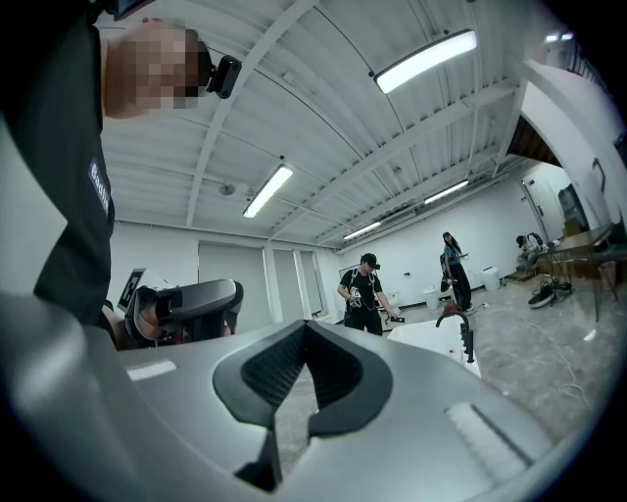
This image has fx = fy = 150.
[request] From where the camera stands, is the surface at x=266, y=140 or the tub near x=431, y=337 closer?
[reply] tub near x=431, y=337
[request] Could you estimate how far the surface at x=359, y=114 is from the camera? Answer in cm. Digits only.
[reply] 140.2
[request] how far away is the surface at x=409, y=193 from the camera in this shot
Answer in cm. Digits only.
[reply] 317.6
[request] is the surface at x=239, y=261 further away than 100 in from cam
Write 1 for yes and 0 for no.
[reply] 1
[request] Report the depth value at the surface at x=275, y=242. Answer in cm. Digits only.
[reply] 433.6
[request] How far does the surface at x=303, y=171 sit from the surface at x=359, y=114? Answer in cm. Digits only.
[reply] 115.6
